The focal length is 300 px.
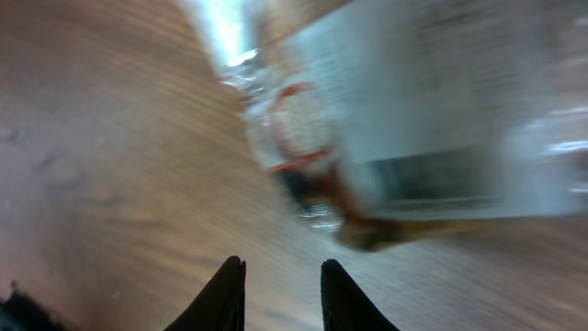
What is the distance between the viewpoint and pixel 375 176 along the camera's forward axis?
0.326 ft

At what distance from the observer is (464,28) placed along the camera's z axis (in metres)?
0.08

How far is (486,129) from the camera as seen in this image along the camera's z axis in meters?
0.08

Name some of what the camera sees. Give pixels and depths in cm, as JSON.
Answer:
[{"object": "bag", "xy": [414, 119], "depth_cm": 8.8}]

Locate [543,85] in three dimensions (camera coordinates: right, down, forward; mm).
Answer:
(62, -19, 73)

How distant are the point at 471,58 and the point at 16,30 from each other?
215 millimetres

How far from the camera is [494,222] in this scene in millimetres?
88

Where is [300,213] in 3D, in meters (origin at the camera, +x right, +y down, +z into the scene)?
(0.004, 0.020, 0.118)

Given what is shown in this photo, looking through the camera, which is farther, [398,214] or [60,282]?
[60,282]

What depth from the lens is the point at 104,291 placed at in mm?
217

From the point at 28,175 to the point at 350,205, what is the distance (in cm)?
22.9

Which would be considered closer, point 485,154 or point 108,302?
point 485,154

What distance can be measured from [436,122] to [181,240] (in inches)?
5.23

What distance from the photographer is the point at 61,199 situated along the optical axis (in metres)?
0.20

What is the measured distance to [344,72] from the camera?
9.2 centimetres

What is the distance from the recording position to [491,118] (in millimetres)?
80

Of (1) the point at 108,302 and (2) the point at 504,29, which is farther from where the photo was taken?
(1) the point at 108,302

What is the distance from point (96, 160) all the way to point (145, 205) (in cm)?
4.0
